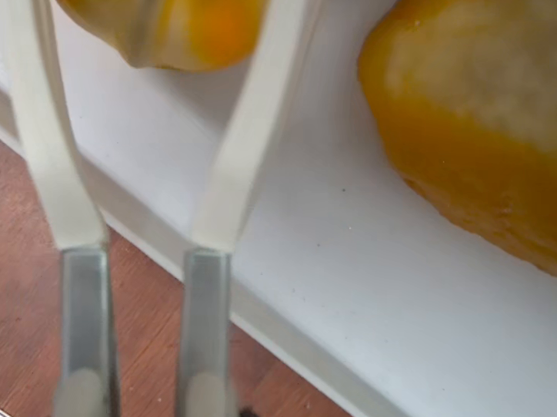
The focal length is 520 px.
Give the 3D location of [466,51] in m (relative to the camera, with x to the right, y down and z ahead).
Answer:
(0.041, -0.034, 0.130)

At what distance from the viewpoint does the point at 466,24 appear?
5.17 inches

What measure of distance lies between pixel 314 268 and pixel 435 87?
0.07m

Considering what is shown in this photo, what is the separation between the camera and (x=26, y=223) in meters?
0.15

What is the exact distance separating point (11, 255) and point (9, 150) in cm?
3.1

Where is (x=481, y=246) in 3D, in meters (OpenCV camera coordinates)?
(0.060, 0.010, 0.183)

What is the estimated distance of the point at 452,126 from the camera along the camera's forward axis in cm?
13.2

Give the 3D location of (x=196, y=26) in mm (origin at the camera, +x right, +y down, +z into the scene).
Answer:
(-17, -35, 101)

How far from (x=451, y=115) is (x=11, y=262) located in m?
0.13

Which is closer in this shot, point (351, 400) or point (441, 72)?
point (441, 72)

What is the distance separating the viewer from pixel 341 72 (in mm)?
157

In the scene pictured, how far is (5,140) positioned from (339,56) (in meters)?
0.10

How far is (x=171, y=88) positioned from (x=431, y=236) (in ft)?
0.30

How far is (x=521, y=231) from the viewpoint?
14.4 cm

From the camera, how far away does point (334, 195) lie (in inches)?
6.58

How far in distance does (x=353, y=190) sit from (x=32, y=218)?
3.90 inches

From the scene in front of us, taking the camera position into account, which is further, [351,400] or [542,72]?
[351,400]

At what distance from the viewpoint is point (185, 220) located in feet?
0.52

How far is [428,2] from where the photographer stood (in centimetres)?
13.8

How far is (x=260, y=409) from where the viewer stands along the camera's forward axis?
185mm
